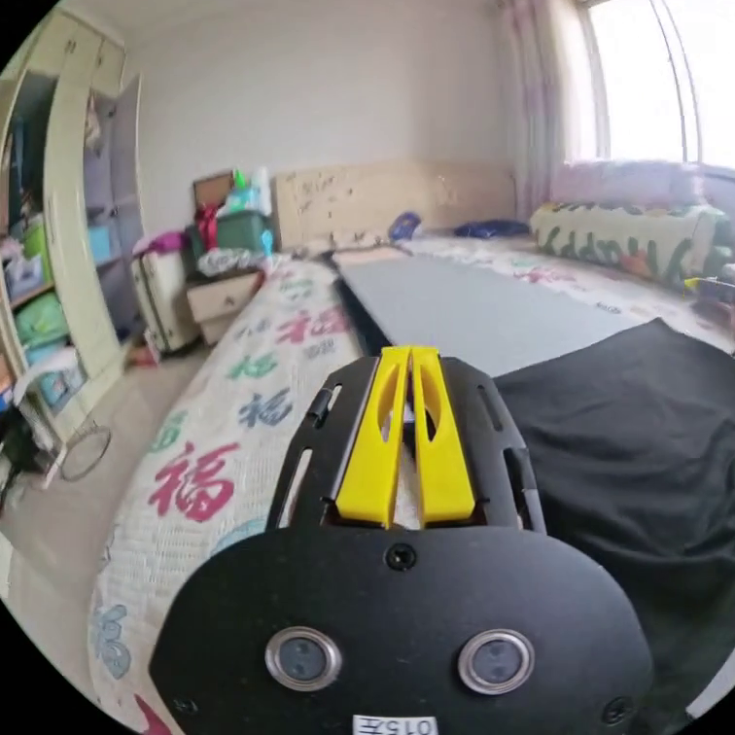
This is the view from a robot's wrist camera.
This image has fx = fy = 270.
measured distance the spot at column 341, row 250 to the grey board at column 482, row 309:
57.6 inches.
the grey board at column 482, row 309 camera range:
25.3 inches.
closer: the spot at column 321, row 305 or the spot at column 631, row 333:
The spot at column 631, row 333.
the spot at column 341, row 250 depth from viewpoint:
72.4 inches.
